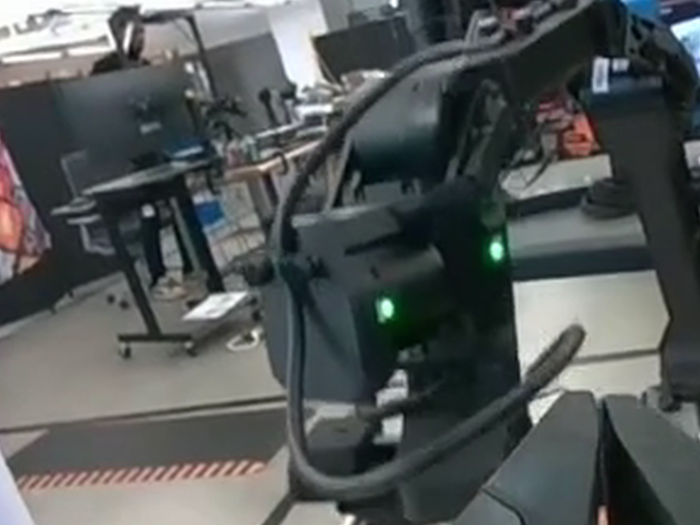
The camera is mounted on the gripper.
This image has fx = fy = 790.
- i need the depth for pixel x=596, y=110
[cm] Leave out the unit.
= 56
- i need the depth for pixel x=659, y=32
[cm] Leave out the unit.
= 51
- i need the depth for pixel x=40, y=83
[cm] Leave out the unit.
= 557
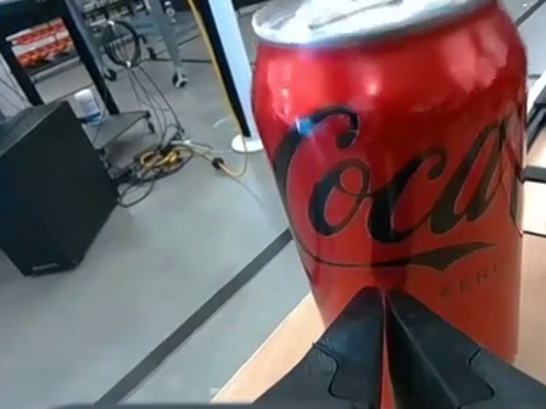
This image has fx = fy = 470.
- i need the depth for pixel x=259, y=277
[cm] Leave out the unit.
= 176
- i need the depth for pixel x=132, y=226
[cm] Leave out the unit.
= 232
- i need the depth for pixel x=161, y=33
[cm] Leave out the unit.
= 377
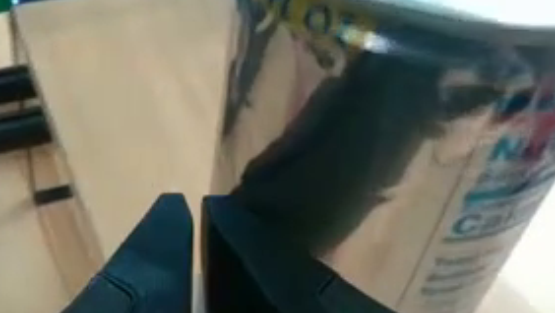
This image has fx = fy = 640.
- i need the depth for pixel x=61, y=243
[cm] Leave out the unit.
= 38
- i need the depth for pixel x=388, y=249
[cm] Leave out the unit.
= 11
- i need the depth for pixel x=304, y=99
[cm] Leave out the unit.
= 9
